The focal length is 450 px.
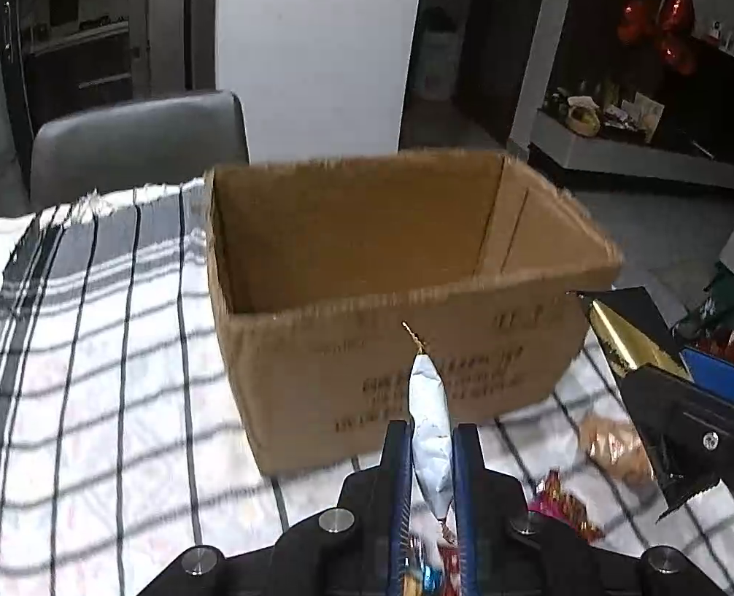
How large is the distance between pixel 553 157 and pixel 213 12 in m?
1.884

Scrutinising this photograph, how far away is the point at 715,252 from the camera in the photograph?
2.009m

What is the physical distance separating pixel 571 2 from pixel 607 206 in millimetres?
1192

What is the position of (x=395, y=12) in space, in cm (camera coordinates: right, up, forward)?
(5.4, 86.1, 115.5)

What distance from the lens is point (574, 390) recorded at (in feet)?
1.153

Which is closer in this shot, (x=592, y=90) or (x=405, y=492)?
(x=405, y=492)

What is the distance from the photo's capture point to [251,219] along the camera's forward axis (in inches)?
12.21

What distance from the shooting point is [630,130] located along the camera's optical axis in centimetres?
209.4

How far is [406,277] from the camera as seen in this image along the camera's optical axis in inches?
15.63

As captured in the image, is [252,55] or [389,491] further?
[252,55]

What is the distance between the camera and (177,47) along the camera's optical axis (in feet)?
3.774

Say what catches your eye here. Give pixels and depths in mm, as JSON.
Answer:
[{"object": "black-and-white checked tablecloth", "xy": [94, 411], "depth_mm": 310}]

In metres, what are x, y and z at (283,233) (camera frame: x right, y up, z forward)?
(-0.062, 0.047, 0.327)

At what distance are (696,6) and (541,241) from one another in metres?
3.072

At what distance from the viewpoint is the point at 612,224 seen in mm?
2059

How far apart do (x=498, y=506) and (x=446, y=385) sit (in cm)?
18.5

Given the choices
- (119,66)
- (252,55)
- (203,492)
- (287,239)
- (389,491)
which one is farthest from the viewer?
(119,66)

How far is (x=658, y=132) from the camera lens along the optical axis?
2217 mm
